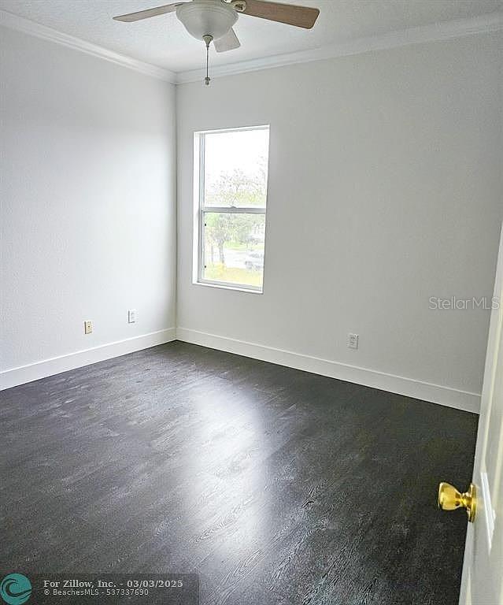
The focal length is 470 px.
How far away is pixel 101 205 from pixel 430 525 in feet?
10.7

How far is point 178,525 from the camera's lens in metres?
2.03

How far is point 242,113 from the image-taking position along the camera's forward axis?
405 centimetres

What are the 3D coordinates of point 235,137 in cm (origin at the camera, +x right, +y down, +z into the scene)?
(-14, -150, 428)

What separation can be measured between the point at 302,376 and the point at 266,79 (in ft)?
8.06

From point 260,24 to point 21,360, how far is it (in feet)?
9.47

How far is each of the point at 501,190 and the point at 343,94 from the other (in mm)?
1339

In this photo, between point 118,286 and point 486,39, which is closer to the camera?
point 486,39

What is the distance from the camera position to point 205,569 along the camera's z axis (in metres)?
1.79

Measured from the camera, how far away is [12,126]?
126 inches

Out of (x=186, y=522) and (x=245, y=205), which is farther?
(x=245, y=205)

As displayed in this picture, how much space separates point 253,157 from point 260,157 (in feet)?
0.27

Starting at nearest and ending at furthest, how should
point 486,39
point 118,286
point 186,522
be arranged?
1. point 186,522
2. point 486,39
3. point 118,286

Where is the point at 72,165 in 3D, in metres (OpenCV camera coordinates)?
(-1.38, -1.05, 3.63)

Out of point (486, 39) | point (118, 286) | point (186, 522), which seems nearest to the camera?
point (186, 522)

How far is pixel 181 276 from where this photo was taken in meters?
4.77

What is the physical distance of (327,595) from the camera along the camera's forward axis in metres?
1.68

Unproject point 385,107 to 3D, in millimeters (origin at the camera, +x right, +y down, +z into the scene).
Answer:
(951, -1385, 3355)

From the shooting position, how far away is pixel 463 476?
246cm

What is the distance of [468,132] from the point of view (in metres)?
3.06

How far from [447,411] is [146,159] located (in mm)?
3234

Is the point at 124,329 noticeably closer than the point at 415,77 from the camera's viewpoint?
No

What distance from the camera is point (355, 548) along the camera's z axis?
1.92 metres
